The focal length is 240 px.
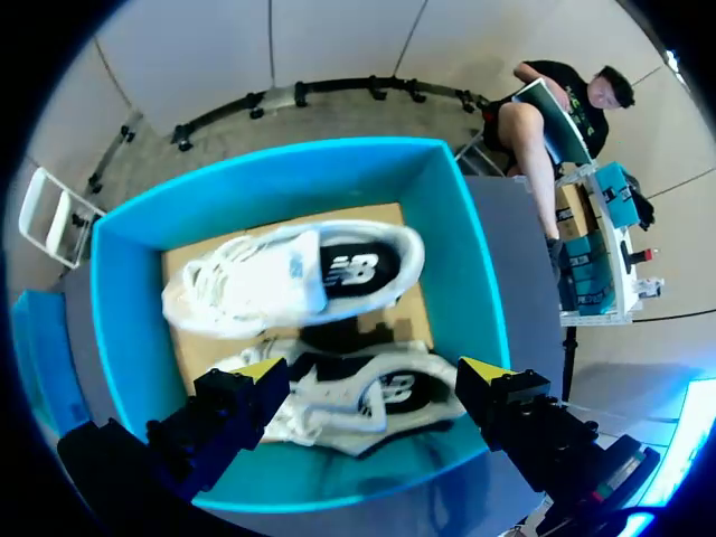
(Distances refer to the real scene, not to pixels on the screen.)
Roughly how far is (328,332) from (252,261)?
13.8cm

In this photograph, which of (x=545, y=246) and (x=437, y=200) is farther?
(x=545, y=246)

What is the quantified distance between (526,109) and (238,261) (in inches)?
33.19

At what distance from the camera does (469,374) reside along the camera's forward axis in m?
0.098

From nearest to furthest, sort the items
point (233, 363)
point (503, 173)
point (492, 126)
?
1. point (233, 363)
2. point (492, 126)
3. point (503, 173)

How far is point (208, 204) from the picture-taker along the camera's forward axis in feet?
0.595

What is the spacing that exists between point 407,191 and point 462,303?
0.153 metres

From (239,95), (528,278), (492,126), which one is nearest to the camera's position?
(528,278)

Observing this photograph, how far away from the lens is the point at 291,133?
1.122 m

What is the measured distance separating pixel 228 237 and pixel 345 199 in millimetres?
159

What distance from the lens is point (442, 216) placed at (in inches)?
8.81

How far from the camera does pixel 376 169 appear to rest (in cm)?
21.8

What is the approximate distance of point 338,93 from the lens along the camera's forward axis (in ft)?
4.044

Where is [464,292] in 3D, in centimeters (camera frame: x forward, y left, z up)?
(21.6, -8.8, -1.7)

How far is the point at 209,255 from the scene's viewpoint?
18.0 centimetres

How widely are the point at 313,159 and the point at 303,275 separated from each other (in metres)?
0.097

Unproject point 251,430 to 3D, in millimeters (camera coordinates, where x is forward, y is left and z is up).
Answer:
(64, 45, -57)

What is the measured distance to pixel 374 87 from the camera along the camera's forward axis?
4.054ft

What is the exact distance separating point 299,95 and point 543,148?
1.354 m

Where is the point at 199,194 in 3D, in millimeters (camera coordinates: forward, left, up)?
(160, 156, 73)

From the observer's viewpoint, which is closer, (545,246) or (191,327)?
(191,327)

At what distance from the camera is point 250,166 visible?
15.5cm
